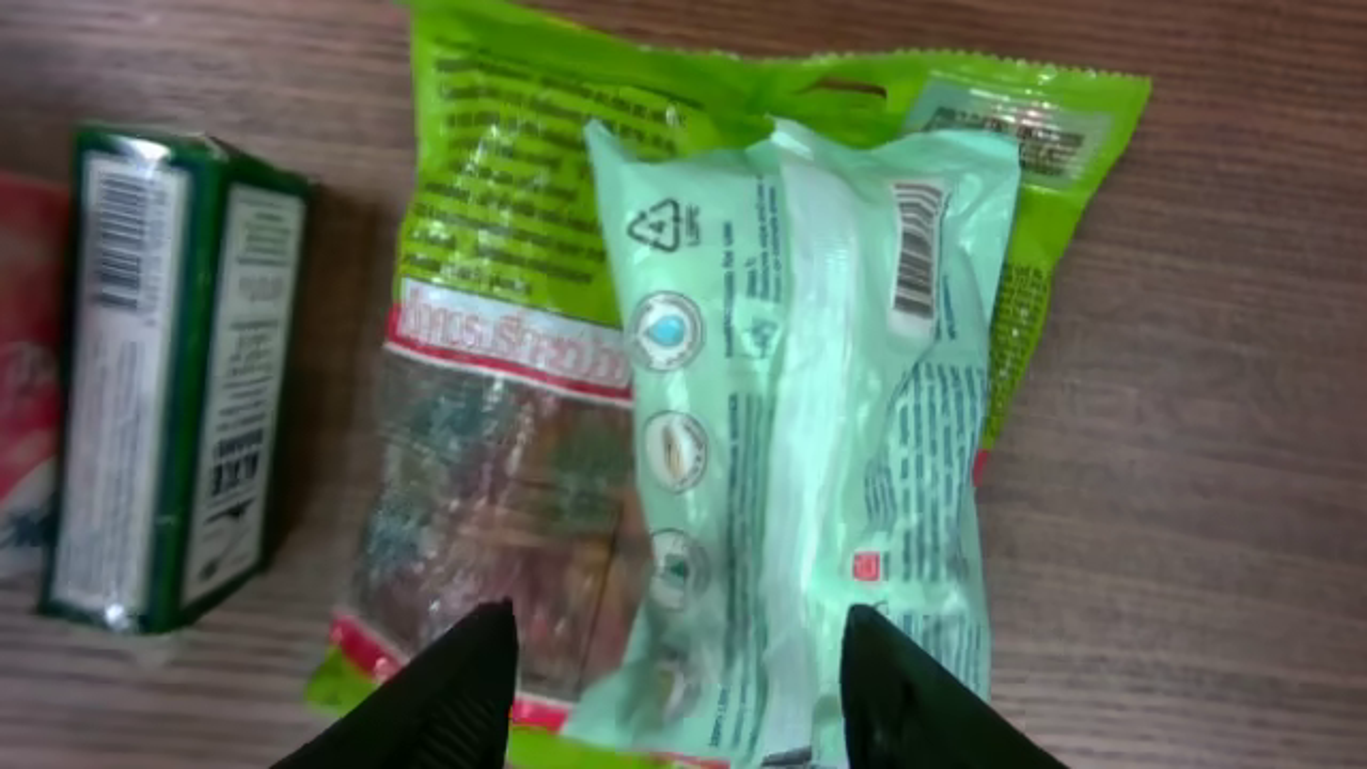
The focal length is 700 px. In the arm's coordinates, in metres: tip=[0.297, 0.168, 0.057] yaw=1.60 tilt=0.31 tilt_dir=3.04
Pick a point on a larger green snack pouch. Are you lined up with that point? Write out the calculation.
Larger green snack pouch: at (503, 255)
Where the gripper would land: (672, 588)
Gap right in the image ≈ -0.031 m
Gap up in the image ≈ 0.054 m
Image right, in the arm's axes = (cos(yaw), sin(yaw)) = (cos(1.60), sin(1.60)) = (-0.029, 1.000)
Image up, in the arm's axes = (-sin(yaw), cos(yaw)) = (-1.000, -0.029)
Move = gap right × image right + gap up × image up = -0.031 × (-0.029, 1.000) + 0.054 × (-1.000, -0.029) = (-0.053, -0.033) m
Target = tip + move = (0.297, 0.168) + (-0.053, -0.033) = (0.244, 0.135) m
Length of the move = √((-0.053)² + (-0.033)²) = 0.062 m
Lined up (within 0.02 m)? 0.062 ≥ 0.02, so no
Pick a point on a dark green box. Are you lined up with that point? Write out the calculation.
Dark green box: at (174, 385)
Where the gripper would land: (672, 588)
Gap right in the image ≈ -0.090 m
Gap up in the image ≈ 0.030 m
Image right, in the arm's axes = (cos(yaw), sin(yaw)) = (cos(1.60), sin(1.60)) = (-0.029, 1.000)
Image up, in the arm's axes = (-sin(yaw), cos(yaw)) = (-1.000, -0.029)
Move = gap right × image right + gap up × image up = -0.090 × (-0.029, 1.000) + 0.030 × (-1.000, -0.029) = (-0.027, -0.091) m
Target = tip + move = (0.297, 0.168) + (-0.027, -0.091) = (0.270, 0.077) m
Length of the move = √((-0.027)² + (-0.091)²) = 0.095 m
Lined up (within 0.02 m)? 0.095 ≥ 0.02, so no
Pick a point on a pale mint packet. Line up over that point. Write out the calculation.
Pale mint packet: at (791, 428)
Where the gripper would land: (672, 588)
Gap right in the image ≈ 0.019 m
Gap up in the image ≈ 0.025 m
Image right, in the arm's axes = (cos(yaw), sin(yaw)) = (cos(1.60), sin(1.60)) = (-0.029, 1.000)
Image up, in the arm's axes = (-sin(yaw), cos(yaw)) = (-1.000, -0.029)
Move = gap right × image right + gap up × image up = 0.019 × (-0.029, 1.000) + 0.025 × (-1.000, -0.029) = (-0.026, 0.018) m
Target = tip + move = (0.297, 0.168) + (-0.026, 0.018) = (0.271, 0.186) m
Length of the move = √((-0.026)² + 0.018²) = 0.032 m
Lined up already (within 0.02 m)? 0.032 ≥ 0.02, so no
